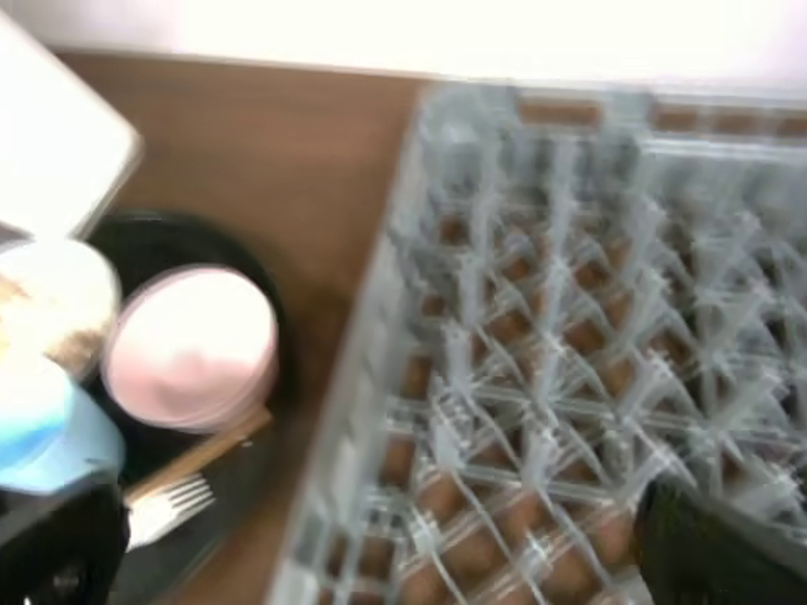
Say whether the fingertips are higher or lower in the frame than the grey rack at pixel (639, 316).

lower

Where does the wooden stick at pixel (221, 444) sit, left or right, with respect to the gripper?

left

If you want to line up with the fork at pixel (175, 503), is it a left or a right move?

left

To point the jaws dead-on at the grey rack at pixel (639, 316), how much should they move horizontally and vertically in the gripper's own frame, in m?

0.165 metres to the right, 0.084 metres down

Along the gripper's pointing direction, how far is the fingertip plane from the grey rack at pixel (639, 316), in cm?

approx. 24.5 centimetres

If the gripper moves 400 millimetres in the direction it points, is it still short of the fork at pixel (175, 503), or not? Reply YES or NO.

NO

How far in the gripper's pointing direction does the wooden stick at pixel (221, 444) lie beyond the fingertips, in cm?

approx. 23.0 centimetres

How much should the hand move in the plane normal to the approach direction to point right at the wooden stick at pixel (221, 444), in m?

0.113 metres to the left, 0.176 metres down

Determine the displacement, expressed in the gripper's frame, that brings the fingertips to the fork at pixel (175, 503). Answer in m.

0.136 metres to the left, 0.197 metres down, 0.196 metres forward

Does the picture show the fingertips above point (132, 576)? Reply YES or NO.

YES

